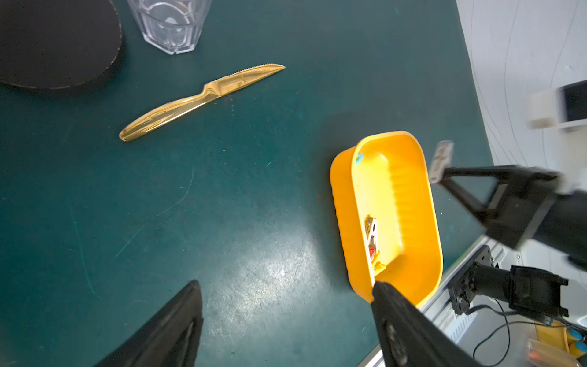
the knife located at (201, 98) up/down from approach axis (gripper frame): Up: 6 cm.
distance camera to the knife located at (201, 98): 24 cm.
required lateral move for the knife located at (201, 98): Left.
